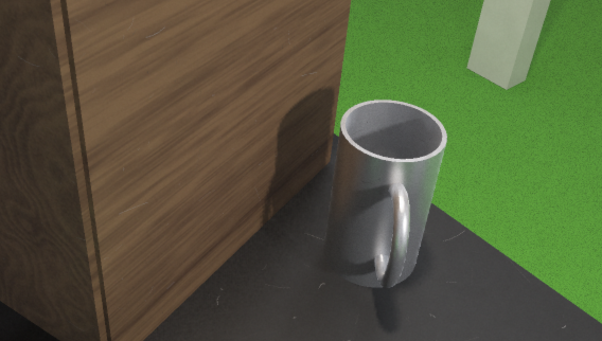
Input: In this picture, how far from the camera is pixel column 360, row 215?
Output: 0.465 meters
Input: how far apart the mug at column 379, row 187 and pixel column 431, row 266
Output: 0.106 meters
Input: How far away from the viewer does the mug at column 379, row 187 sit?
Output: 0.446 meters
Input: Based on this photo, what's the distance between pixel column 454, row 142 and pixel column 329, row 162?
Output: 1.597 meters
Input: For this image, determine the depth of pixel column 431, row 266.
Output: 0.522 meters
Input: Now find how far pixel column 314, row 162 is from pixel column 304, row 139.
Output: 0.040 meters
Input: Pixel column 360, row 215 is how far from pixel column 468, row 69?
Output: 2.132 meters
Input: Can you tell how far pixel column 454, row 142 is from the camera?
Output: 2.144 meters
